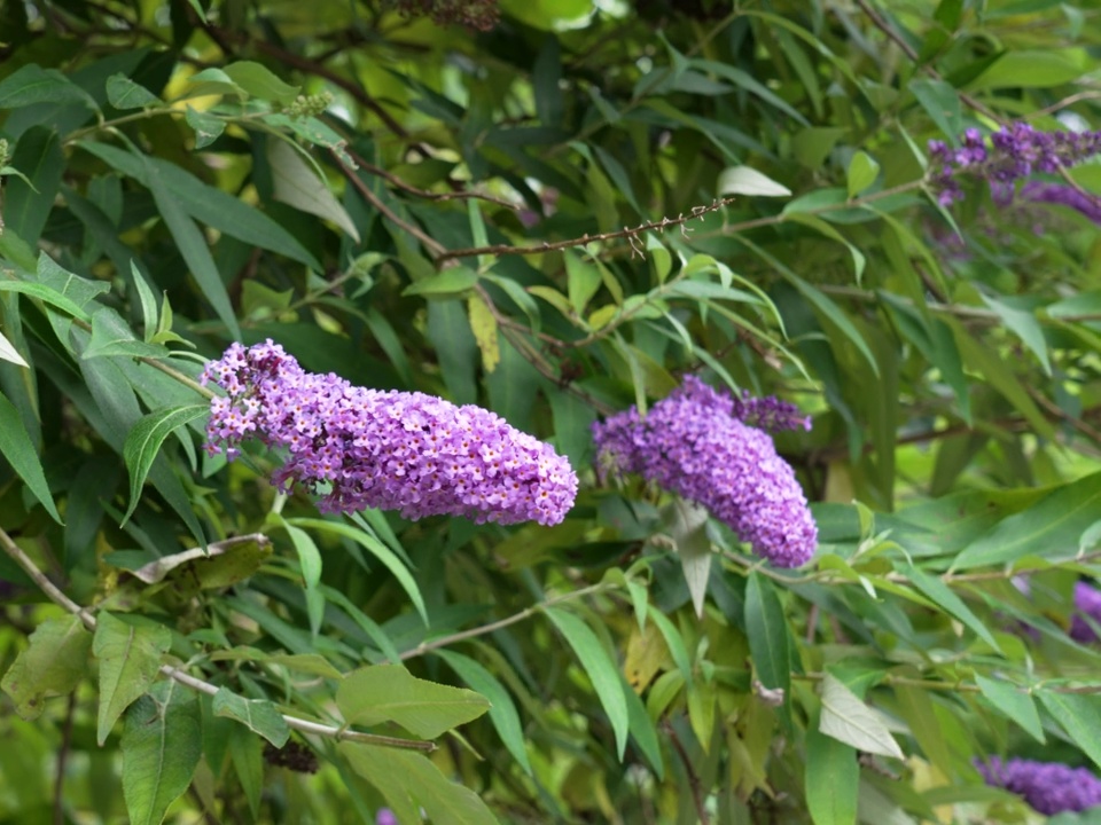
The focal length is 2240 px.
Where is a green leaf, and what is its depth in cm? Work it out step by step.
Location: (205, 203)
Edges: (83, 141), (320, 265)
Apparent size = √((320 − 83)² + (265 − 141)²) = 267 px
True size ≈ 11.0 cm
Distance = focal length × true size ÷ apparent size = 2240 × 11.0 ÷ 267 = 92.3 cm
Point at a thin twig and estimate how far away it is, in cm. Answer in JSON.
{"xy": [93, 621], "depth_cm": 85.3}
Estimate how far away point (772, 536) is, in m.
0.901
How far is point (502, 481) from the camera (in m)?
0.760
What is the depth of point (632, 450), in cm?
94.3
